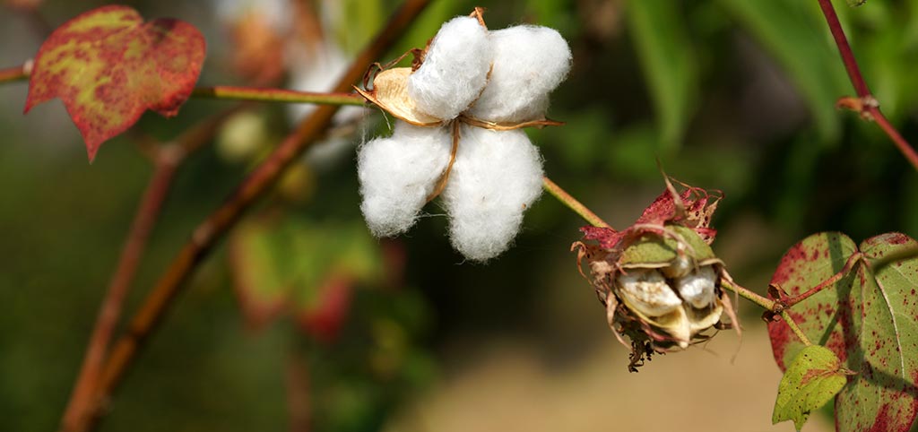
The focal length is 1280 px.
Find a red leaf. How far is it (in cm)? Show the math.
Position in the image: (116, 70)
Edge pixels: (29, 88), (203, 51)
Size in pixels = sqrt((203 - 29)^2 + (88 - 51)^2) = 178 px
Actual size: about 5.8 cm
Distance from the camera = focal length * actual size / size in pixels = 1280 * 5.8 / 178 = 41.7 cm
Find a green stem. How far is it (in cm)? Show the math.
Position in the image: (277, 94)
Edge pixels: (191, 92), (364, 100)
Size in pixels = sqrt((364 - 191)^2 + (100 - 92)^2) = 173 px
Actual size: about 5.5 cm
Distance from the camera = focal length * actual size / size in pixels = 1280 * 5.5 / 173 = 40.7 cm
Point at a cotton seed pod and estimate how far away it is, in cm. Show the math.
Position in the image: (670, 286)
Edge pixels: (661, 232), (679, 347)
Size in pixels = sqrt((679 - 661)^2 + (347 - 232)^2) = 116 px
Actual size: about 3.3 cm
Distance from the camera = focal length * actual size / size in pixels = 1280 * 3.3 / 116 = 36.4 cm
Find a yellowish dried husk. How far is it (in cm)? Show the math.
Position in the image: (397, 97)
Edge pixels: (375, 77), (434, 125)
Size in pixels = sqrt((434 - 375)^2 + (125 - 77)^2) = 76 px
Actual size: about 2.3 cm
Distance from the camera = focal length * actual size / size in pixels = 1280 * 2.3 / 76 = 38.7 cm
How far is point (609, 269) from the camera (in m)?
0.366
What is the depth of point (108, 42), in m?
0.427
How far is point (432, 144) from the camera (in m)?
0.390
